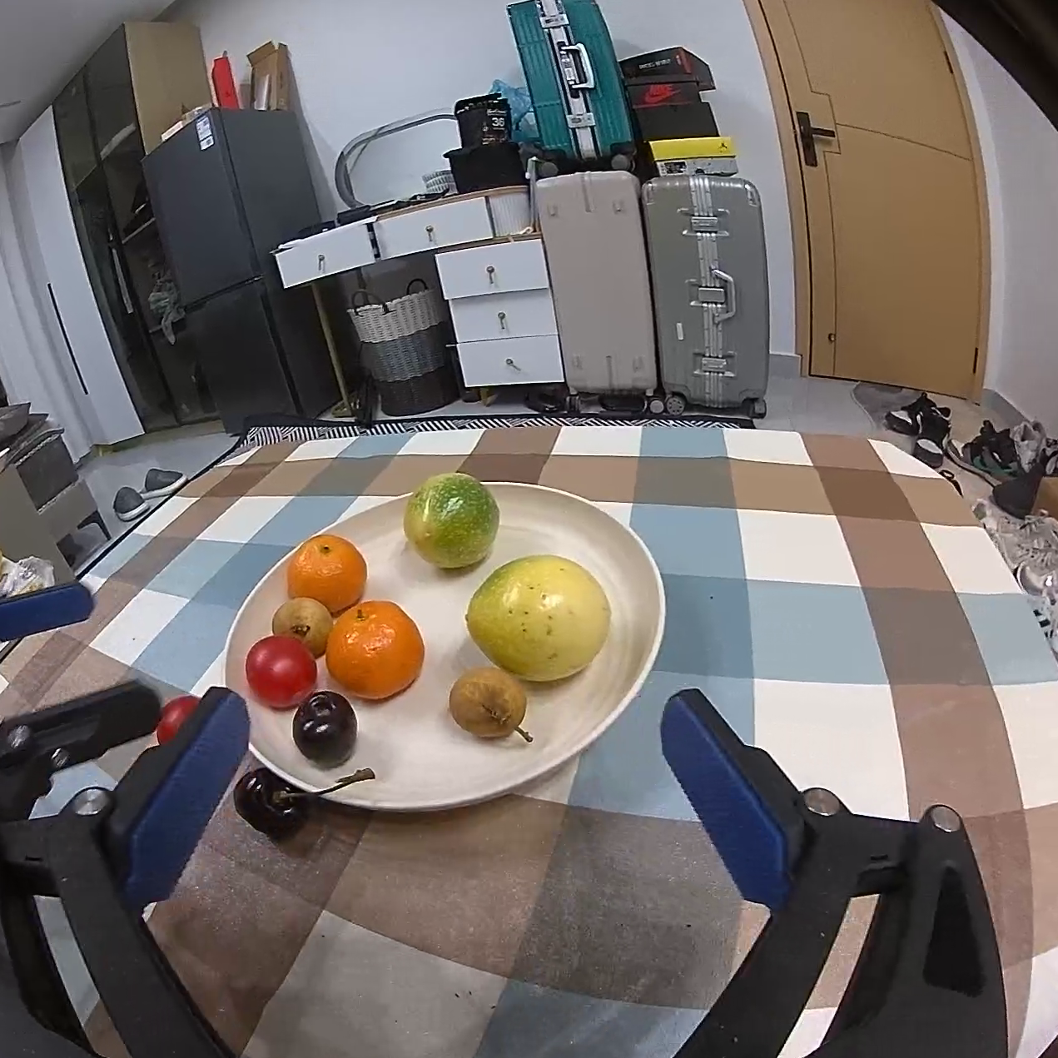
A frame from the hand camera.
Would the left-right distance between the green-yellow fruit near 539,615 and the dark cherry near 327,720 start shrinking if the green-yellow fruit near 539,615 rolled toward the right of the picture?
Answer: no
To move the small brown fruit near 489,701 onto the spot of the dark cherry near 327,720 by the shortest path, which way does it go in the image, left or right?
Answer: left
